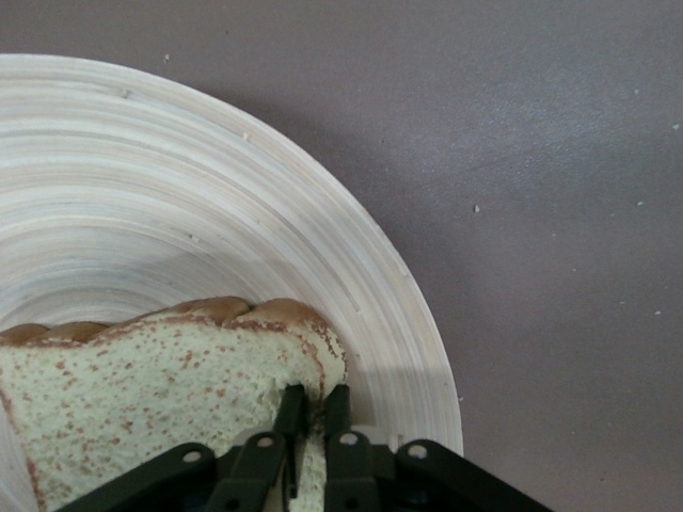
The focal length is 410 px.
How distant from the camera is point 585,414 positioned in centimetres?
18.8

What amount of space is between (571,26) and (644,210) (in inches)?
3.27

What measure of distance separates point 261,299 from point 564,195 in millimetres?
134

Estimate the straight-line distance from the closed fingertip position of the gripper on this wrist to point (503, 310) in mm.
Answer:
91

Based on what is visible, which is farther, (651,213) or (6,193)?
(651,213)

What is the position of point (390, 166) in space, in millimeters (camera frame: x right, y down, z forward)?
(19, -39, 176)

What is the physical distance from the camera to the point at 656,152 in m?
0.17

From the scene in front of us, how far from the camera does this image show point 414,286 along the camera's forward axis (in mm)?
137

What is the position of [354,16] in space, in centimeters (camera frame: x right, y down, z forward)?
(0.4, -9.9, 16.8)

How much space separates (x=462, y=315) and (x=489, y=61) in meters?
0.11

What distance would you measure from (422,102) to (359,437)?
0.13 m

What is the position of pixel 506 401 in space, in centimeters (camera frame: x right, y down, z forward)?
(7.4, 6.6, 18.8)

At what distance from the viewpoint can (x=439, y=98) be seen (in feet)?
0.56

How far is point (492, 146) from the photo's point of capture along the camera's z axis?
0.569 ft

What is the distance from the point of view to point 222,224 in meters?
0.15

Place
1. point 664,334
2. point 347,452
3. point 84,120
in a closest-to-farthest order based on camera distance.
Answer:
point 347,452, point 84,120, point 664,334

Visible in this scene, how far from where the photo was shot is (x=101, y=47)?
17.2cm

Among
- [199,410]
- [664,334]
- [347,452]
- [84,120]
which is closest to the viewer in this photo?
[347,452]

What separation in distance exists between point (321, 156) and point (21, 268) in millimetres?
130

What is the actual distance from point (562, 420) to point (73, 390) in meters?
0.21

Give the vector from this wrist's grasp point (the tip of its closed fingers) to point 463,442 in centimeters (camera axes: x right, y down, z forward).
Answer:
(6.7, 2.6, 2.8)

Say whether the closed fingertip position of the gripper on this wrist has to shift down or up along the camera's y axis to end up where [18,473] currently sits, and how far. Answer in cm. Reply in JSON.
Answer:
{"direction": "down", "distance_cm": 3.4}

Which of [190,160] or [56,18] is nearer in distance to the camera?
[190,160]

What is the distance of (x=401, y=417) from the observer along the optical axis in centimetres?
15.3

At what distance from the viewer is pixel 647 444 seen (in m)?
0.19

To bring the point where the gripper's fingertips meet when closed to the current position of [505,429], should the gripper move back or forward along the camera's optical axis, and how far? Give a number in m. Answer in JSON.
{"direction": "forward", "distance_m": 0.026}
